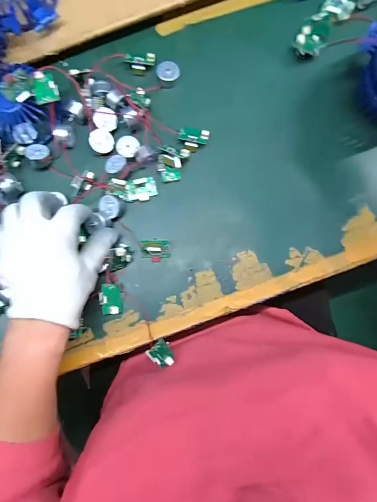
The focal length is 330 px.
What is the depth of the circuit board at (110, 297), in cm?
32.4
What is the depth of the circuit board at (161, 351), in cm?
33.6
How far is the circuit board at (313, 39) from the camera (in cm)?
35.4
